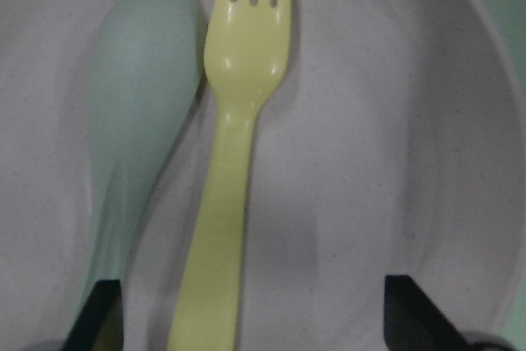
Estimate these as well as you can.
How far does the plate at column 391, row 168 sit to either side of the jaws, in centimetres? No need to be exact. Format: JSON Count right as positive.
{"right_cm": 5}
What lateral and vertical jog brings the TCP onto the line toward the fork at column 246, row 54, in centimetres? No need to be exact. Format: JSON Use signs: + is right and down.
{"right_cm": 0, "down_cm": -8}
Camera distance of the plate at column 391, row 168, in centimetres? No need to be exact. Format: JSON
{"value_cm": 16}
